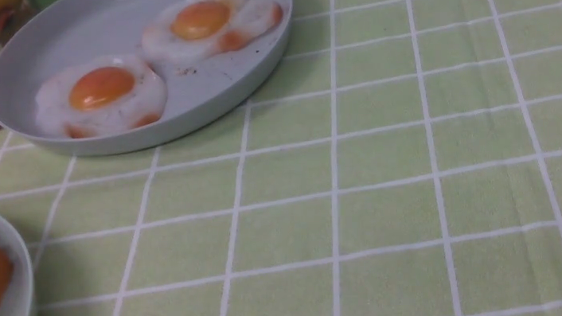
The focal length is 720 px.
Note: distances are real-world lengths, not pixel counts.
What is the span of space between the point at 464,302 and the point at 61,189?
0.731 feet

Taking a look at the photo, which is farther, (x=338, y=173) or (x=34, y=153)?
(x=34, y=153)

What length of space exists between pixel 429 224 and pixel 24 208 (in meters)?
0.21

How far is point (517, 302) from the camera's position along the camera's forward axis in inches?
10.41

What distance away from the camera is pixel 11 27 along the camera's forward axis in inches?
20.60

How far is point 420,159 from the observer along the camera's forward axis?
1.096 feet

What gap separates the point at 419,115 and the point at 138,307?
0.16m

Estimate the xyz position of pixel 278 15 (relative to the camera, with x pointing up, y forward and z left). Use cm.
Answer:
(8.7, 44.9, 0.1)

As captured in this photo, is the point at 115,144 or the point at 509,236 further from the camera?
the point at 115,144

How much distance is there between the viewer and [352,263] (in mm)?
301

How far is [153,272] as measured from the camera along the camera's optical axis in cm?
33.0

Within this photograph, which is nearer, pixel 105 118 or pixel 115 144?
pixel 115 144

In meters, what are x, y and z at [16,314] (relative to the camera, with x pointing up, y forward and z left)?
(-0.068, 0.330, 0.113)

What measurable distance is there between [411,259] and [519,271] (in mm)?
44

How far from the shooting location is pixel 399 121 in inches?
14.09

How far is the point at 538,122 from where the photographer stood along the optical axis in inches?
12.99

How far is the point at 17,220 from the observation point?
1.257 feet

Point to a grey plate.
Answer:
(88, 23)
